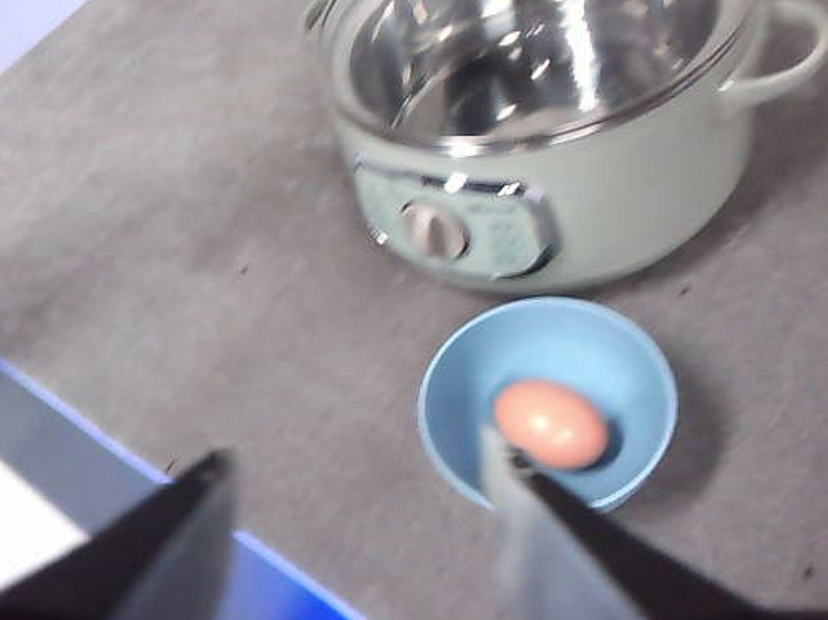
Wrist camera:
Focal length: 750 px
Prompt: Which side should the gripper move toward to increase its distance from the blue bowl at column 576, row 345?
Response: left

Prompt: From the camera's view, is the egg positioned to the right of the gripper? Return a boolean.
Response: true

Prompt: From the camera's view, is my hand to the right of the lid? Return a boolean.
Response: false

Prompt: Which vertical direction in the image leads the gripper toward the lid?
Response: up

